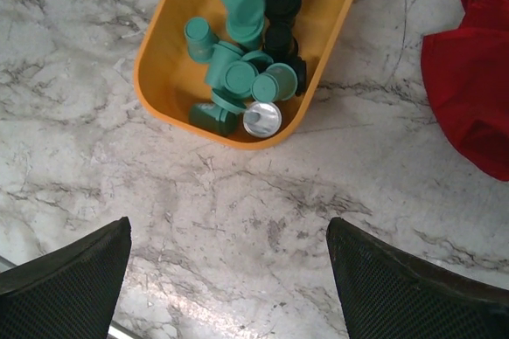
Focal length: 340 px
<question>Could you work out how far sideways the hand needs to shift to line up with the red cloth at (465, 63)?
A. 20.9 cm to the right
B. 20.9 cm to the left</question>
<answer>A</answer>
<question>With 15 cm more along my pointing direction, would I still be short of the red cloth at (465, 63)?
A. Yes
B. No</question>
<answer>A</answer>
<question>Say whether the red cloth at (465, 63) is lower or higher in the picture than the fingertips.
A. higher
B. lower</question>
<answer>A</answer>
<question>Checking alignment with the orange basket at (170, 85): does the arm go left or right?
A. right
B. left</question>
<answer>B</answer>
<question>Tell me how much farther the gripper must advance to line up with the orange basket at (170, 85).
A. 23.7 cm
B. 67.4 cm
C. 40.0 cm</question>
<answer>A</answer>
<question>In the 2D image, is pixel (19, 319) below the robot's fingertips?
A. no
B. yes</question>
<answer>B</answer>
